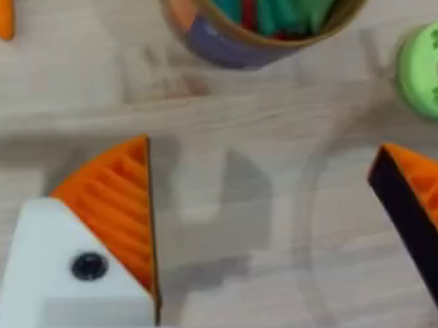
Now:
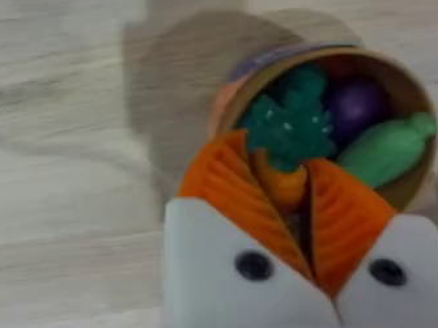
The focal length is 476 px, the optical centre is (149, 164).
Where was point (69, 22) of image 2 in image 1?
out of view
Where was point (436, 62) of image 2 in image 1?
out of view
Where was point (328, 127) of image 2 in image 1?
out of view
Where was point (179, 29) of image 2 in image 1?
out of view
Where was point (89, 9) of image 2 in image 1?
out of view
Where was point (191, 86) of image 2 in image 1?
out of view
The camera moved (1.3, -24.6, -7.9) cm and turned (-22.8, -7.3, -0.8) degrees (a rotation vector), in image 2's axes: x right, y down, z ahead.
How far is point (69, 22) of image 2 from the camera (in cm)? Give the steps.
In image 1: out of view, so can't triangulate
Depth ≈ 36.0 cm
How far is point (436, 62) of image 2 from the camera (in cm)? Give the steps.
In image 1: out of view, so can't triangulate
Depth ≈ 37.9 cm
